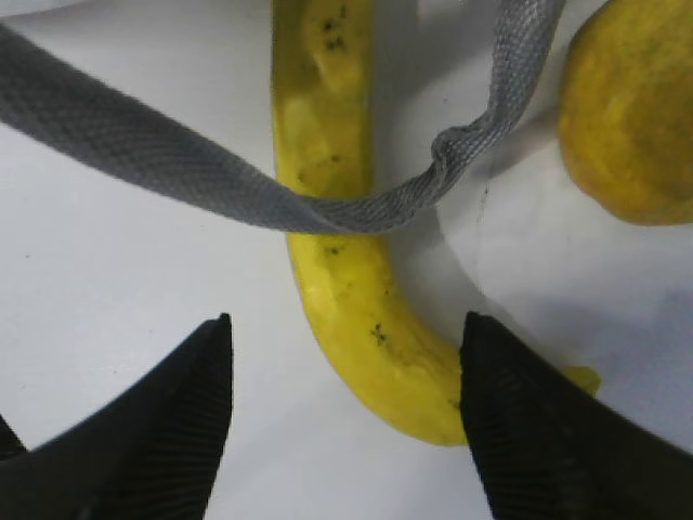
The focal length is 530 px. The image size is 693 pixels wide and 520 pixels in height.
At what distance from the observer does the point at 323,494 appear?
0.23m

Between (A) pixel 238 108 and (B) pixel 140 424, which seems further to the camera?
(A) pixel 238 108

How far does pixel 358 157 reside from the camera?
16.9 centimetres

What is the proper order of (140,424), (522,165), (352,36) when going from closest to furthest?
(140,424) < (352,36) < (522,165)

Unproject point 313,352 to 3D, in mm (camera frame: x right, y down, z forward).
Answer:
(-14, 46, 215)

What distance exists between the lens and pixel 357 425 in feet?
0.72

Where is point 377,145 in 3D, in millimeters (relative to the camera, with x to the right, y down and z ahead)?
(11, -36, 199)

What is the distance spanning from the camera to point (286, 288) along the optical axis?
211 millimetres

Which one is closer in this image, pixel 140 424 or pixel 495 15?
pixel 140 424

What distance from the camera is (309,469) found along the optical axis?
0.734ft

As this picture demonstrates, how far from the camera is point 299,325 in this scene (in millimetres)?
214

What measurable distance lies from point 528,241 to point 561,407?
12.8cm

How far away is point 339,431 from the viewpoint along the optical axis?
220 millimetres

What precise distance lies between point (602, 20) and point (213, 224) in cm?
14.9

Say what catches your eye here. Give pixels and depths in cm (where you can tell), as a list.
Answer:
- banana (347, 276): 16.9 cm
- pear (633, 120): 14.6 cm
- strap (218, 179)

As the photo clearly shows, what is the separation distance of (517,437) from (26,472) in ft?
0.23

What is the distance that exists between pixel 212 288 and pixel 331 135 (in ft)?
0.28

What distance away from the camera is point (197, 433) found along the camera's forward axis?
0.10 m
